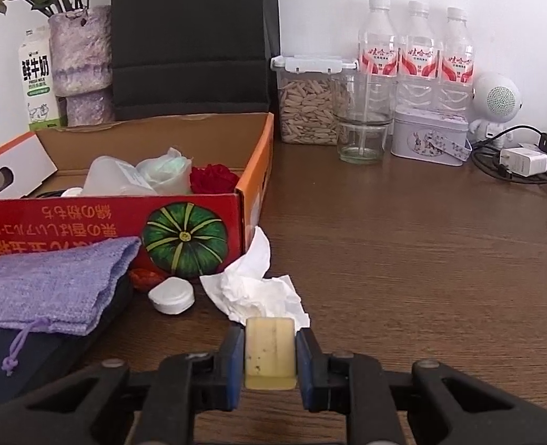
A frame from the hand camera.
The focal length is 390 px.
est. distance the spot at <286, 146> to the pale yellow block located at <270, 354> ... 18 inches
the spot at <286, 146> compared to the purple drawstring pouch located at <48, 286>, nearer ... the purple drawstring pouch located at <48, 286>
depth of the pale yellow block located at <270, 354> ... 5 inches
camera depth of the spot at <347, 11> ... 22 inches
